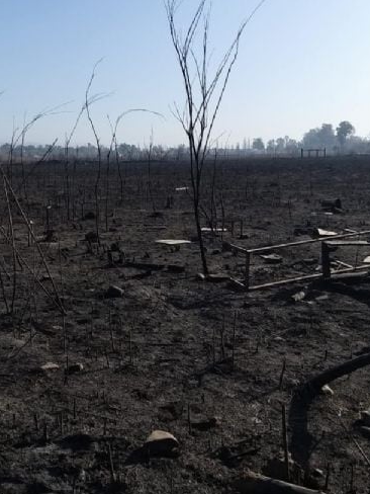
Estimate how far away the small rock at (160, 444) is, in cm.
329.7
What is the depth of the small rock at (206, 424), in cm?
362.9
